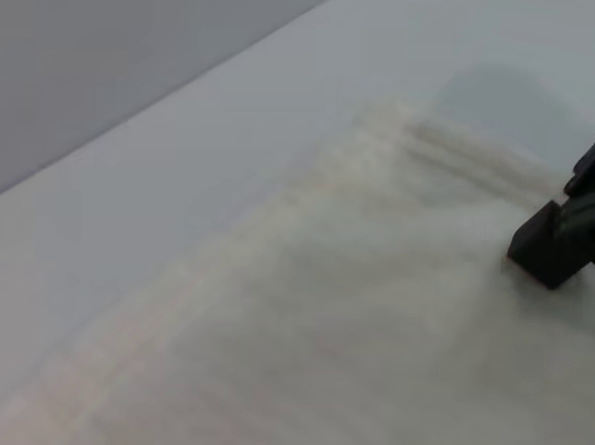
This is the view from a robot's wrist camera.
Which is nearer in depth, the point at (x=159, y=151) or the towel @ (x=287, y=442)?
=> towel @ (x=287, y=442)
which is deeper the point at (x=182, y=77) or the point at (x=248, y=342)
=> point at (x=182, y=77)
Is distance camera to the point at (x=464, y=309) smaller than 21 centimetres?
=> nope
Distance from camera to the point at (x=466, y=220): does it exceed 15 centimetres?
=> yep
How far into the scene is the point at (x=3, y=51), counting from the camera (centimeters)? Just the number.
=> 31.8
